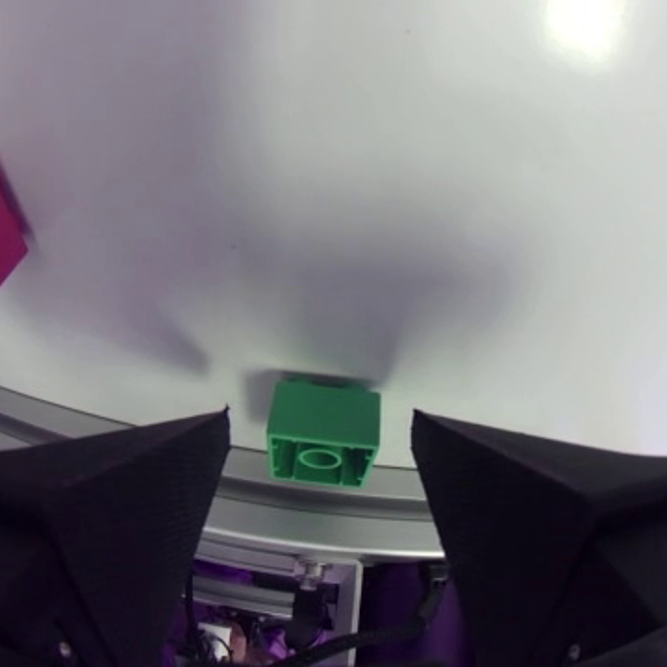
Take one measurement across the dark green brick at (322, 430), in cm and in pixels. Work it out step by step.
Real size ≈ 3.3 cm
Endpoints: (265, 424), (379, 437)
Size in pixels = √((379 - 265)² + (437 - 424)²) = 115 px
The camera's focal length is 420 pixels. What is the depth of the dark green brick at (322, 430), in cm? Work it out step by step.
Depth = focal length · real size / size in pixels = 420 · 3.3 / 115 = 12.1 cm
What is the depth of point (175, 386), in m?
0.143
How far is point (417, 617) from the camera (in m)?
0.123
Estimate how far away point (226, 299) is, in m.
0.111
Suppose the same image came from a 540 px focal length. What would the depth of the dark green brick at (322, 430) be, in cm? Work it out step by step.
Depth = focal length · real size / size in pixels = 540 · 3.3 / 115 = 15.5 cm
